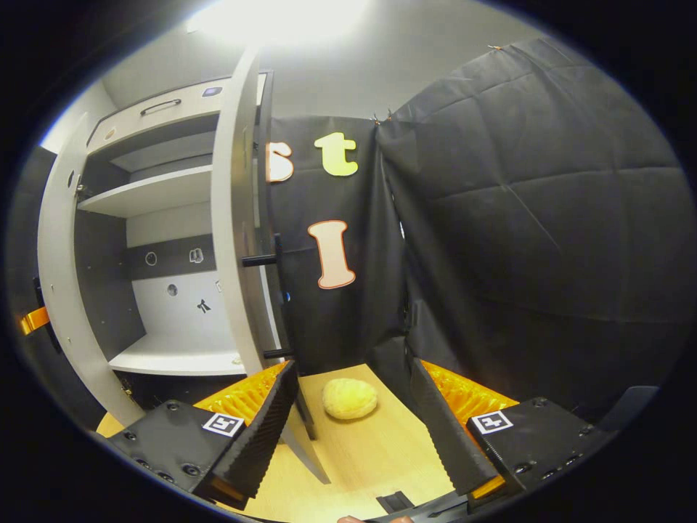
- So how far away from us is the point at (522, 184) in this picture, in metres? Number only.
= 0.447
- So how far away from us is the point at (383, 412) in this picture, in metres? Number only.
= 0.597
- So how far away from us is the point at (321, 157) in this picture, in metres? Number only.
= 0.975
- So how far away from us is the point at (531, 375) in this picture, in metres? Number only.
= 0.477
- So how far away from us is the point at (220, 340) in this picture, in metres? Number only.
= 0.593
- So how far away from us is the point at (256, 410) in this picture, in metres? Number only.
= 0.081
